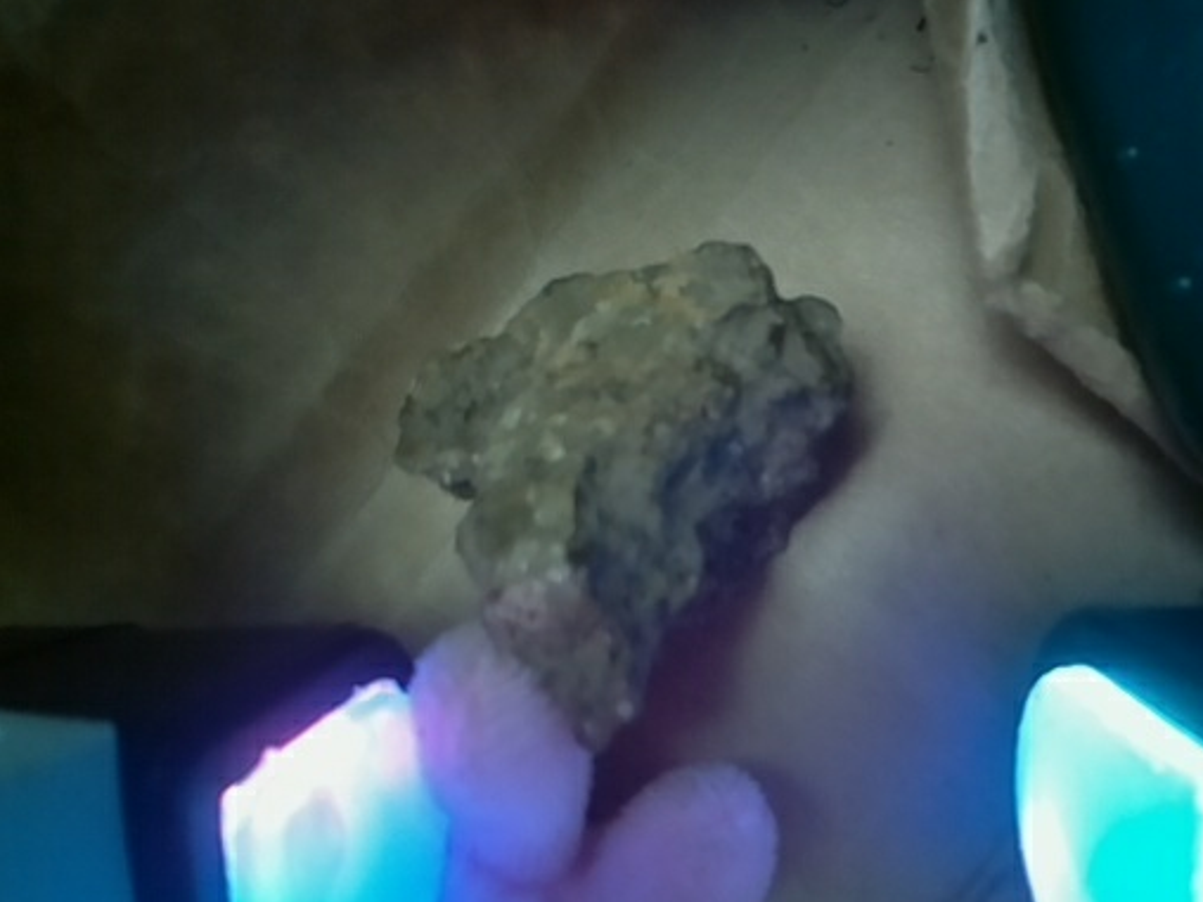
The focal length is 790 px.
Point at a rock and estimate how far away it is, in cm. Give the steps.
Position in the image: (635, 439)
Endpoints: (482, 585), (787, 302)
Size in pixels = √((787 − 482)² + (585 − 302)²) = 416 px
True size ≈ 3.0 cm
Depth = focal length × true size ÷ size in pixels = 790 × 3.0 ÷ 416 = 5.7 cm
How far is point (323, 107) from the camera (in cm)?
7.4
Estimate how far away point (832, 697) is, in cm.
7.5
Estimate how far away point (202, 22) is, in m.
0.062
